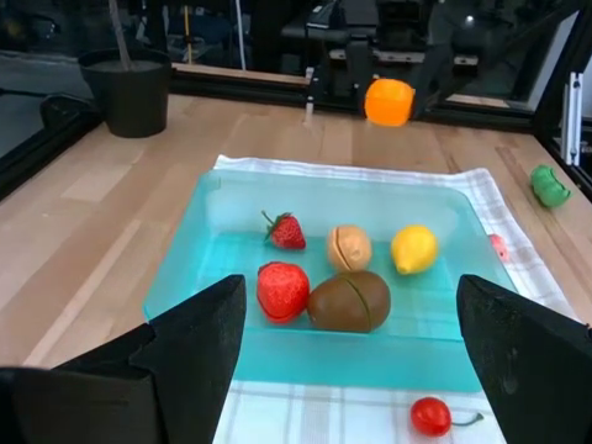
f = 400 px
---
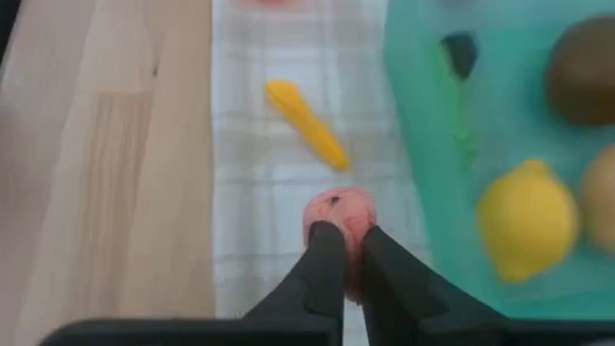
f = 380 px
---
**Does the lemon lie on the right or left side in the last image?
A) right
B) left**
A

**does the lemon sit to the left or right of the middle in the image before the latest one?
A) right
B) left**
A

